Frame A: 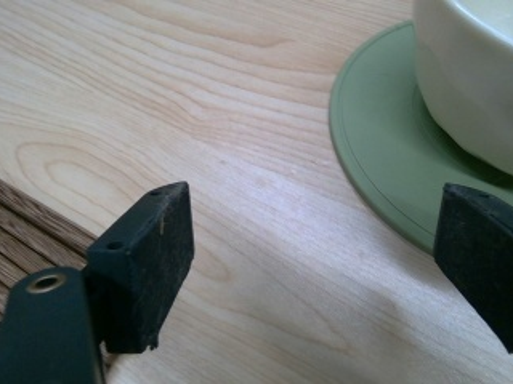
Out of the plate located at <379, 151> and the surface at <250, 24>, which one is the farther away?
the surface at <250, 24>

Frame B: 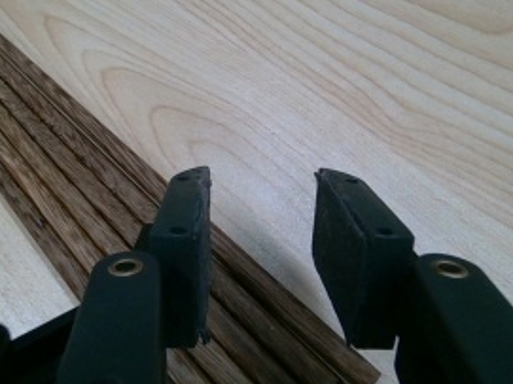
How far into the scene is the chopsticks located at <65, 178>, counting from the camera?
approximately 13.4 cm

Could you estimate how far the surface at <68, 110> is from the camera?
approximately 14.6 cm

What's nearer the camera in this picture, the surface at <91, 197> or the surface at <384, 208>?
the surface at <384, 208>

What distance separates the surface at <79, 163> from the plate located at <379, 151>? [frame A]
approximately 13.5 cm

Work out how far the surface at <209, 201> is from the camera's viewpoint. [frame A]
approximately 14.8 cm

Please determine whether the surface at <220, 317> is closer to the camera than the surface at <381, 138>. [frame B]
yep

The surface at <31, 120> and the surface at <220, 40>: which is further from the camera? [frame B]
the surface at <220, 40>

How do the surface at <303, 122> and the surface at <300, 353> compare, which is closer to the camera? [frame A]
the surface at <300, 353>

